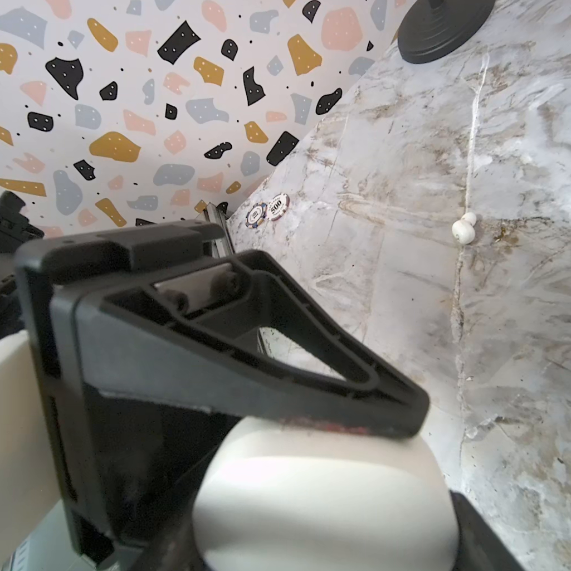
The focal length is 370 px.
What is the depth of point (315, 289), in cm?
40.7
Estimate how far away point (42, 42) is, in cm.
43.3
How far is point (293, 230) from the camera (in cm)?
46.9
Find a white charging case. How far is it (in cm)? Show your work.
Pixel: (325, 525)
Endpoints: (195, 505), (458, 531)
Size in the image = sqrt((458 - 195)^2 + (531 - 505)^2) = 264 px
Physical size: about 5.7 cm
Depth = focal length * physical size / size in the image = 370 * 5.7 / 264 = 8.0 cm
